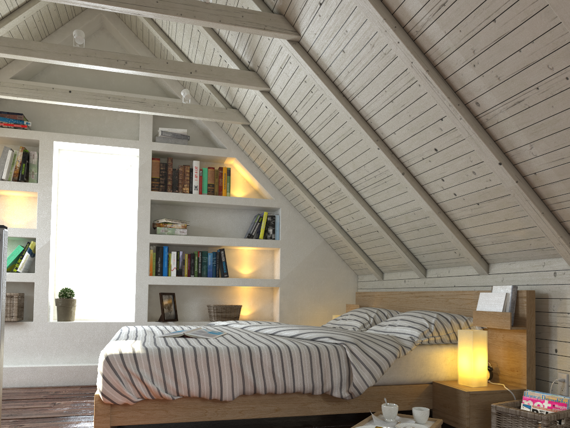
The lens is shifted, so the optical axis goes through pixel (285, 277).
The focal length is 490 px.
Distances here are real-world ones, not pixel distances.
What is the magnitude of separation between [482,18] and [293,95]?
1.34m

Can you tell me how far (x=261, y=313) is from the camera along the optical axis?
418cm

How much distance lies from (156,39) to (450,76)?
8.24 feet

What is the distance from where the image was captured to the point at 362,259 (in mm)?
3715

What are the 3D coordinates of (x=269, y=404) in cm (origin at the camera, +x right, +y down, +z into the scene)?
(-7, 55, 212)

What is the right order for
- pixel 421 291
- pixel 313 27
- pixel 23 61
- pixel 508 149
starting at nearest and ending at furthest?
pixel 508 149
pixel 313 27
pixel 421 291
pixel 23 61

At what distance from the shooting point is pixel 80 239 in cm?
396

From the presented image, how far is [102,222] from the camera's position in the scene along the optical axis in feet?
13.1

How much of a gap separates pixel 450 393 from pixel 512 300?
51 cm

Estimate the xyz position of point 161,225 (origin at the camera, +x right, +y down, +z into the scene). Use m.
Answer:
(-0.96, -0.40, 3.80)

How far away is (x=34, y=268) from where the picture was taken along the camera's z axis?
146 inches

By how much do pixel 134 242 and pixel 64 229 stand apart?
54 centimetres

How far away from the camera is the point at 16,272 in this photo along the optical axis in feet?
11.5

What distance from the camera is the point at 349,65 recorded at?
2.19 meters

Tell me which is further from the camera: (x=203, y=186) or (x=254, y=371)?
(x=203, y=186)

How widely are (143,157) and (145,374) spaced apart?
91.3 inches

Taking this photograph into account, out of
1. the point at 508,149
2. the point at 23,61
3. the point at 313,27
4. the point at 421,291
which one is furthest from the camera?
the point at 23,61

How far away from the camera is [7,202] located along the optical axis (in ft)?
12.1

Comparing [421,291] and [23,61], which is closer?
[421,291]

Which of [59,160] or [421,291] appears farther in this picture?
[59,160]

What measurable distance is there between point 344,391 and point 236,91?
6.96 feet

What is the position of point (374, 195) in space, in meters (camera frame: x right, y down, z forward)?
(0.53, -0.49, 2.92)

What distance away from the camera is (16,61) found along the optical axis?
3.54 m
